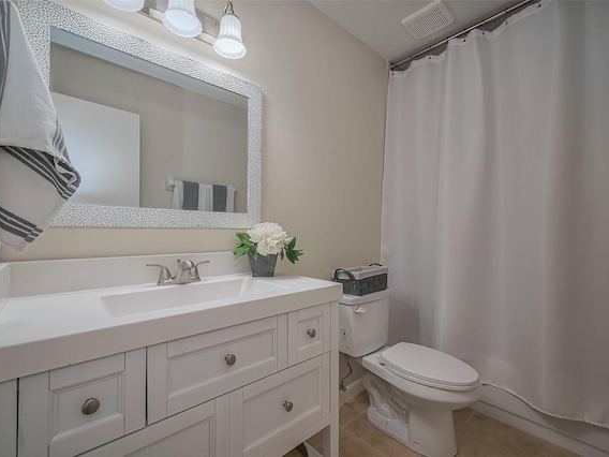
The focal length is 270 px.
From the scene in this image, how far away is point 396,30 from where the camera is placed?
70.1 inches

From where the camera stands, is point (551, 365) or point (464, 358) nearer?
point (551, 365)

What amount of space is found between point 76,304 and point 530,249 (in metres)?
1.99

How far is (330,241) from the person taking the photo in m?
1.70

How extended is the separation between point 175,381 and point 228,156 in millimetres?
941

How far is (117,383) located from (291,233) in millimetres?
1019

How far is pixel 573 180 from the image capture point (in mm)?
1355

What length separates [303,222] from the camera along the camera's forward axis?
155 cm

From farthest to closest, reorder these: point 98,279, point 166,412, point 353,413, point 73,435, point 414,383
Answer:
1. point 353,413
2. point 414,383
3. point 98,279
4. point 166,412
5. point 73,435

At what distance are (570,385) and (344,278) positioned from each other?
1.19 meters

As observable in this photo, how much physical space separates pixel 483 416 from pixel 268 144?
2.01 m

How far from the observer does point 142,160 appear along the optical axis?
1039mm

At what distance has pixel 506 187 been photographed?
5.13ft

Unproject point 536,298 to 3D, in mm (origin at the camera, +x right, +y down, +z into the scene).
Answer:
(1231, 372, 1447)

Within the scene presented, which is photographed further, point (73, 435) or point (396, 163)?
point (396, 163)

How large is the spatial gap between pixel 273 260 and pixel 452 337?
1.26 meters

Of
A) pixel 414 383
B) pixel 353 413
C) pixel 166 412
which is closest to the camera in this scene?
pixel 166 412

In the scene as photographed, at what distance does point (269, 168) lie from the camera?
1407 millimetres

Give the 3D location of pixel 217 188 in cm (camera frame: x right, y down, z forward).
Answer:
(-40, -18, 124)

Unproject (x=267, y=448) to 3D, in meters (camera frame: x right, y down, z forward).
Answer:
(-0.12, 0.70, 0.86)

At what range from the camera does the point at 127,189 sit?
39.4 inches

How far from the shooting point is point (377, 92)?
2045mm

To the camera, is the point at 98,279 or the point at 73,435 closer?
the point at 73,435
